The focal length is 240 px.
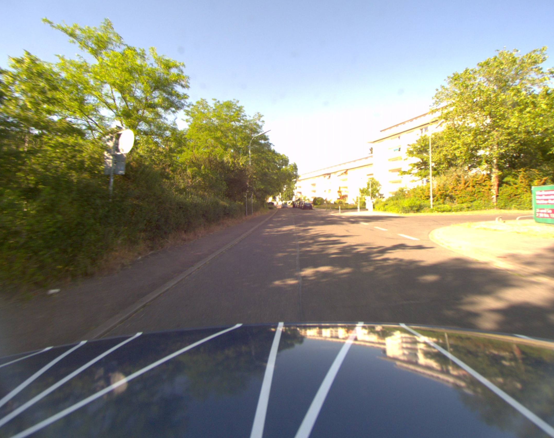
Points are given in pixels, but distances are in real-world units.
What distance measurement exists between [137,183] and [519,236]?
1166 cm

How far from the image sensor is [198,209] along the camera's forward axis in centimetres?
1100

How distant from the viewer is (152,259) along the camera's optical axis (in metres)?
6.98

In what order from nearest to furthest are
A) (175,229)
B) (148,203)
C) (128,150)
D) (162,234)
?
(128,150), (148,203), (162,234), (175,229)

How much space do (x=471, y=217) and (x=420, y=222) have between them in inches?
138

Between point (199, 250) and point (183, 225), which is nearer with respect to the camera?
point (199, 250)

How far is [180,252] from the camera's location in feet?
26.1

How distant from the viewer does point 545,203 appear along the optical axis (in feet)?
35.8

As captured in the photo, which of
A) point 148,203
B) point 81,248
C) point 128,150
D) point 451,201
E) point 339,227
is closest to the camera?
point 81,248

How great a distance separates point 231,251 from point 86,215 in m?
4.22

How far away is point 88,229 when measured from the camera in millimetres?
5027

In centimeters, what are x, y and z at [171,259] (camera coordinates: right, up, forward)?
(-305, -116, 699)

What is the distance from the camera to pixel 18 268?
3.93m

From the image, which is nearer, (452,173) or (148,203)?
(148,203)

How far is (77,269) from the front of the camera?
4.83 meters

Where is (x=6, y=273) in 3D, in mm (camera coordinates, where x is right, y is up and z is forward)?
(-4491, -885, 4068)

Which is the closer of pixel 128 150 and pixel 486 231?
pixel 128 150

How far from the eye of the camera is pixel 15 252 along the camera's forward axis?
3919mm

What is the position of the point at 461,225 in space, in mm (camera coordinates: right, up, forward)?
(8436, -257, 10644)

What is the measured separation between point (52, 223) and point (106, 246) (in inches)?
48.3

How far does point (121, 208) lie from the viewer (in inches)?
243

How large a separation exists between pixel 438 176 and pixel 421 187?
4.93 m

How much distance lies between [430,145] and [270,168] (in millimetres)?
21197
